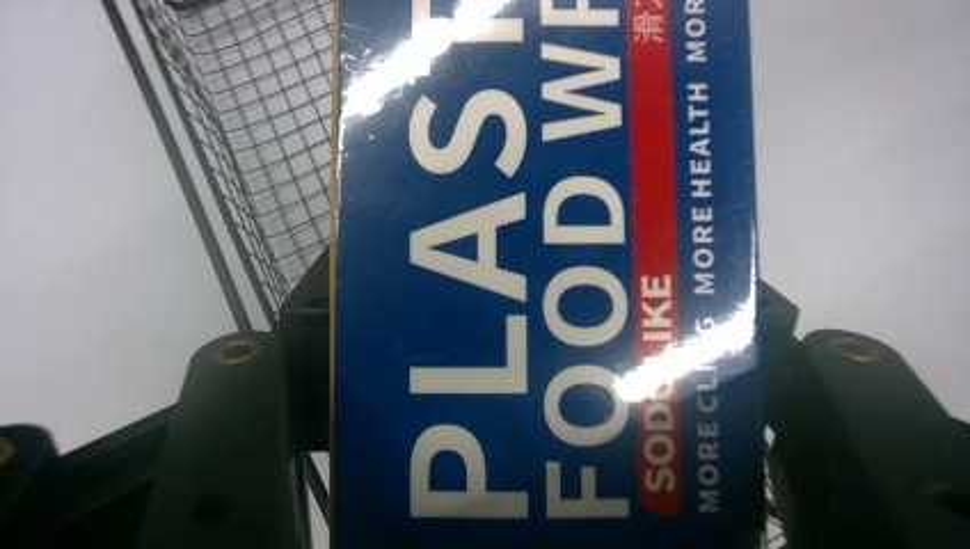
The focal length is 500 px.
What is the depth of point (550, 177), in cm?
7.0
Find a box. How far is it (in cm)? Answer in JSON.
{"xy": [547, 383], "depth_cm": 6.8}
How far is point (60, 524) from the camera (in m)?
0.062
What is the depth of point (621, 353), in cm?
6.8
